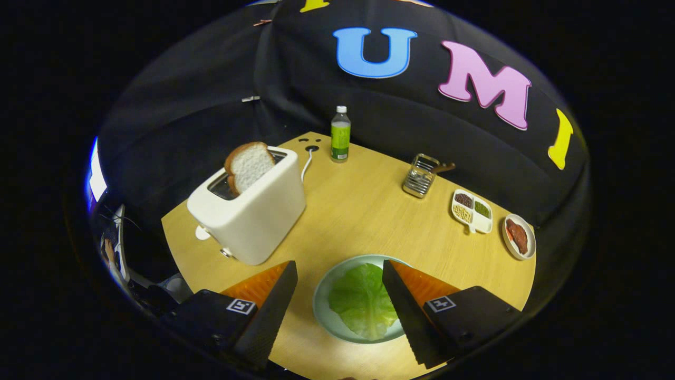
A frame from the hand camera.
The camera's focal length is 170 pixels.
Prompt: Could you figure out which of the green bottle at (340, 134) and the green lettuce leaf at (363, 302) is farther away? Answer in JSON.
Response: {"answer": "green bottle"}

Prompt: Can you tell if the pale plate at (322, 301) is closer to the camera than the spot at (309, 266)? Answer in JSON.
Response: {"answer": true}

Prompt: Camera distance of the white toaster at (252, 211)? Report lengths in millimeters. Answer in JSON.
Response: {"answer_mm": 218}

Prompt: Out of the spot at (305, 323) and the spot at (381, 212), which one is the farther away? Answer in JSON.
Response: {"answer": "spot at (381, 212)"}

